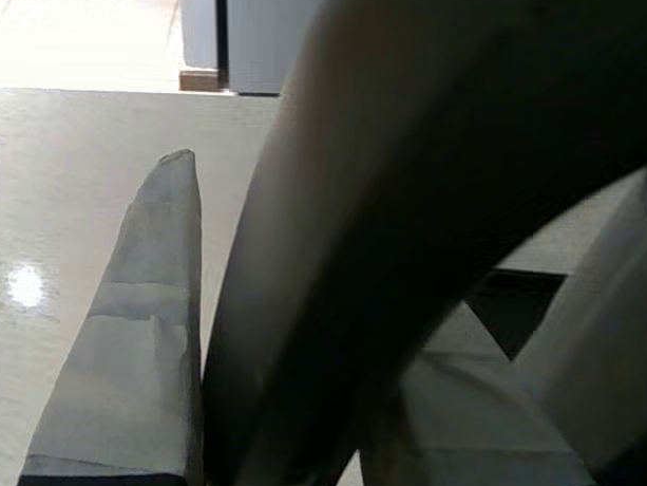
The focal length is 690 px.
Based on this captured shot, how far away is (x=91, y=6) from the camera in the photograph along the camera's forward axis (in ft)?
7.685

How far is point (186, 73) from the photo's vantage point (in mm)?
2004

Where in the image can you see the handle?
[364,172]

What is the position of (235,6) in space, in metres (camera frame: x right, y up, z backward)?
(-0.227, 0.604, -1.717)

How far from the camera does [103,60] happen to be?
83.69 inches

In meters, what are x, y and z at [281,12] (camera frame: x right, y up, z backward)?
(-0.109, 0.577, -1.696)

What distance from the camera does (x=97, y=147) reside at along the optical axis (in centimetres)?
52.1

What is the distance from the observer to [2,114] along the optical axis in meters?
0.538

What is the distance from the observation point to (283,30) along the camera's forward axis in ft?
5.695

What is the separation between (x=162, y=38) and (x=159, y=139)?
1.852 metres

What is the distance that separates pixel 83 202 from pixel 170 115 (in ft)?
0.383

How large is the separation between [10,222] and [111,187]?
7.8 centimetres

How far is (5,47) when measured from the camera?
2140mm

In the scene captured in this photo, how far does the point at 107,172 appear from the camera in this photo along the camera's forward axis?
50.4 cm
